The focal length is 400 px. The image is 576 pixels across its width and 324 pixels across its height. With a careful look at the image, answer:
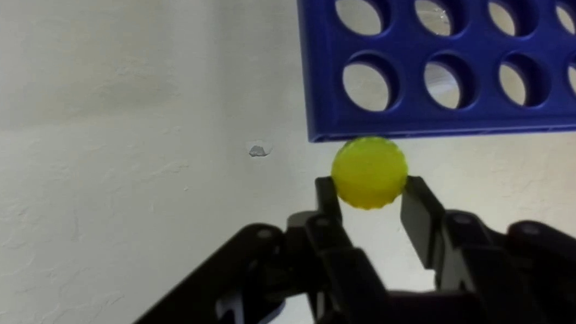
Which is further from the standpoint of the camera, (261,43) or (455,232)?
(261,43)

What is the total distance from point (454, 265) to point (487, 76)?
3.69 inches

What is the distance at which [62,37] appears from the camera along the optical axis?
28.5cm

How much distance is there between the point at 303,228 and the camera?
0.128 meters

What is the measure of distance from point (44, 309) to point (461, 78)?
0.921 ft

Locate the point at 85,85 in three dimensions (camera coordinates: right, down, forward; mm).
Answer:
(-143, -54, 285)

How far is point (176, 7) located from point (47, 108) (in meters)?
0.118

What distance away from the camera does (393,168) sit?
16.1 cm

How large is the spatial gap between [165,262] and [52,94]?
0.140m

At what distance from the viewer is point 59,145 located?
0.277m

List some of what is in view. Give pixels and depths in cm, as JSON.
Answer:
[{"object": "yellow chip", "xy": [369, 172], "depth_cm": 16.2}]

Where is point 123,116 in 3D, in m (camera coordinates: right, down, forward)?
(-0.117, -0.032, 0.289)

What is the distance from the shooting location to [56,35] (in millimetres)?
285

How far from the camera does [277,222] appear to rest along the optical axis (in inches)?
11.98

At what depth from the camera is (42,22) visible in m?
0.284

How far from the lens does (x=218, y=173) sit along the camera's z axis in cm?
29.9

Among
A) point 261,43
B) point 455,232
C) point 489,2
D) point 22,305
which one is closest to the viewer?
point 455,232

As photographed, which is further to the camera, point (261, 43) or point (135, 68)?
point (261, 43)
